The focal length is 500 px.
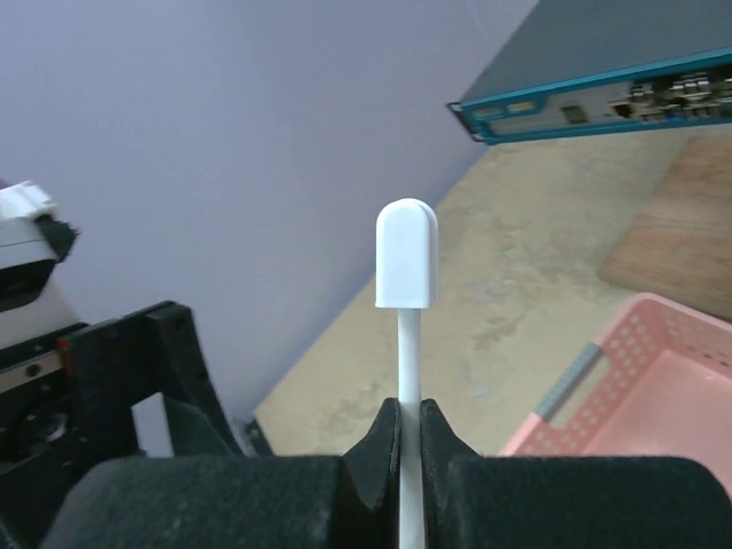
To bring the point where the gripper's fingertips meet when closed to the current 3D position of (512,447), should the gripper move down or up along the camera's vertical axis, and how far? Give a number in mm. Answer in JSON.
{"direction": "down", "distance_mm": 106}

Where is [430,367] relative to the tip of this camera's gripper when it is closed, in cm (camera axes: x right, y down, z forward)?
(7.0, 8.2, 48.6)

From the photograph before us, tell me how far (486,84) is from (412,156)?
0.466m

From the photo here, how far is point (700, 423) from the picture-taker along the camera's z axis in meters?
0.390

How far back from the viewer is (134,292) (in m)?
0.710

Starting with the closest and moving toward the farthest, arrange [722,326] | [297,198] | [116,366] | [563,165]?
[116,366] < [722,326] < [563,165] < [297,198]

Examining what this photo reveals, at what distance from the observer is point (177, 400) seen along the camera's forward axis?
28.2 centimetres

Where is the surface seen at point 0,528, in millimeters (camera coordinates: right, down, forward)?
(-143, 100, 209)

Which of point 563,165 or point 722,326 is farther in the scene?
point 563,165

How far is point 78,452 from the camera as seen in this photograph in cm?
26.3

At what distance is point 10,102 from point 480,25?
656mm

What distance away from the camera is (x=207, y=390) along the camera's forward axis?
0.286 metres

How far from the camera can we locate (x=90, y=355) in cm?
26.0

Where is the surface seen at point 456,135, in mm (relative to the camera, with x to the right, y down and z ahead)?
(160, -242, 854)

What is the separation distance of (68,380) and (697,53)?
1.125ft

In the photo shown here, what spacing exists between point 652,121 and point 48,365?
0.336 m

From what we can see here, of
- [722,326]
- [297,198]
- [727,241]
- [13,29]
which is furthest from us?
[297,198]

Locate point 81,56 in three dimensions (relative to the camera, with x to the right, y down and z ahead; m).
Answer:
(-0.321, -0.248, 0.602)

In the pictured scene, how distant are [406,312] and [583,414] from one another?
0.367 meters

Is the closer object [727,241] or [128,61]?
[727,241]

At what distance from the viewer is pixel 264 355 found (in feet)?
2.712

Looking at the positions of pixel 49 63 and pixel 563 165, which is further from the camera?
pixel 563 165

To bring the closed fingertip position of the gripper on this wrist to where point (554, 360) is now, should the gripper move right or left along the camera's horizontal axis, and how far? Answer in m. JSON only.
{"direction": "right", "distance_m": 0.191}

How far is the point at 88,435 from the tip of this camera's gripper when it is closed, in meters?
0.199

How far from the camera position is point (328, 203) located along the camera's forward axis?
0.791 metres

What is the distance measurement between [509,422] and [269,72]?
1.792 ft

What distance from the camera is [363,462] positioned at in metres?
0.089
